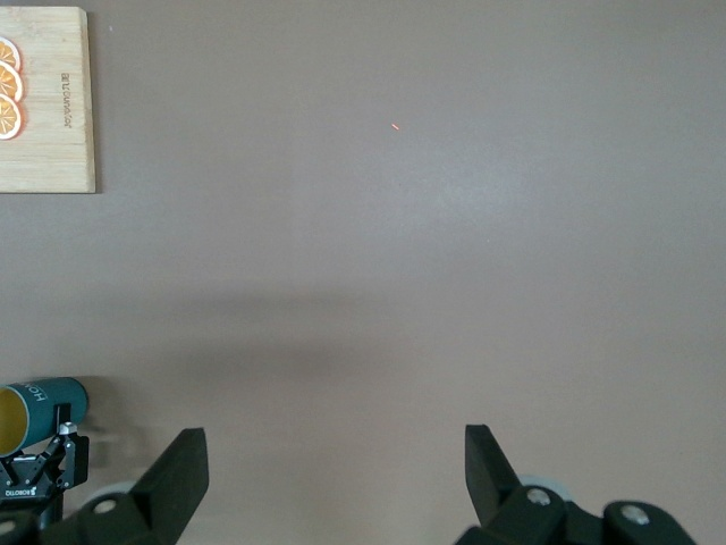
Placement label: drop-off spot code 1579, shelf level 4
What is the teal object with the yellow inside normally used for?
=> It is a cup, which is normally used for holding drinks.
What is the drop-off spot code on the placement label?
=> The drop-off spot code is 1579.
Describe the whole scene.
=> A mostly empty grey surface is seen from above, with part of a light wooden board decorated with orange slices at the upper left. At the lower left, a teal cup with a yellow inside lies on its side next to a black mechanical gripper. Dark gripper parts also reach in along the bottom edge.
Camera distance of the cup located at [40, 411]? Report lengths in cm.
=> It's about 53.9 cm away.
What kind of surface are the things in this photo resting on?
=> They are on a smooth, plain grey surface.
